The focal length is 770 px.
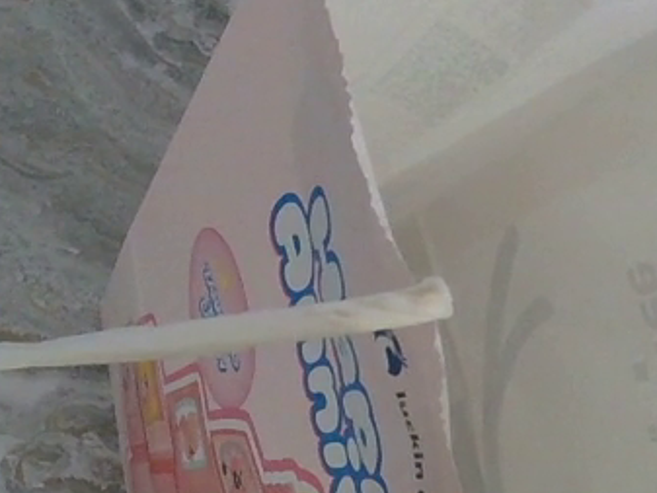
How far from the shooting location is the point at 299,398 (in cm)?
11.6

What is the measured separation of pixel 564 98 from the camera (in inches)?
7.18

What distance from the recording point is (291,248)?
11.6 cm

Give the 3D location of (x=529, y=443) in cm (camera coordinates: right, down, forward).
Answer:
(6.6, 6.5, 24.6)

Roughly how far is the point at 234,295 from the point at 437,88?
6.9 centimetres

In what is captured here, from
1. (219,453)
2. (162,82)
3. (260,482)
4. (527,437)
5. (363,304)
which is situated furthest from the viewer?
(162,82)

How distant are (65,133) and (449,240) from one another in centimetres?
22.0

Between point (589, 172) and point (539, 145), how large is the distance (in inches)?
0.61

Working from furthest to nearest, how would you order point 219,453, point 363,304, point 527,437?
point 527,437, point 219,453, point 363,304

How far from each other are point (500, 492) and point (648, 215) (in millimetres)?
120

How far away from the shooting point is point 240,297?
13.7 cm

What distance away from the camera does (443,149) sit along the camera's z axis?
0.209 m

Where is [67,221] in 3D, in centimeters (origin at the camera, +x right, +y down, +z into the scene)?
(-12.5, -1.2, 37.3)

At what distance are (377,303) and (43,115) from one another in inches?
13.39

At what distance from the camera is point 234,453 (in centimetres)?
15.2

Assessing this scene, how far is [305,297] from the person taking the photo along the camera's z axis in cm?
11.2

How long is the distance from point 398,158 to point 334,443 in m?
0.122

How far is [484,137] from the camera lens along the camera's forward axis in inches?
8.01

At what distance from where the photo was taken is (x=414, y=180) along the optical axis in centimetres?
23.2

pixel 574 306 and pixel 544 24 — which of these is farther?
pixel 574 306

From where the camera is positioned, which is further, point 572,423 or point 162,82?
point 162,82

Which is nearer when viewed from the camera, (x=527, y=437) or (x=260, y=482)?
(x=260, y=482)

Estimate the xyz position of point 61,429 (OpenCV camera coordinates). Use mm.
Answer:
(-121, 83, 346)
